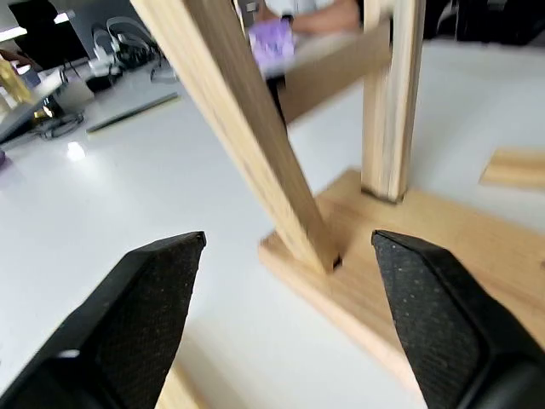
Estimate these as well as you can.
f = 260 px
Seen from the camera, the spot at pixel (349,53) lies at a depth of 14.6 centimetres.
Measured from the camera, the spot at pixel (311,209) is 15.8 centimetres away.
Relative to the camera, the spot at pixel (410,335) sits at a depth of 7.2 centimetres.
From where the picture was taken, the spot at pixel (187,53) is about 10.0 centimetres away.
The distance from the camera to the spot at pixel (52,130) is 64.3 centimetres.
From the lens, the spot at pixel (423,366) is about 6.6 centimetres away.
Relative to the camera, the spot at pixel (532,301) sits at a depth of 15.3 centimetres.
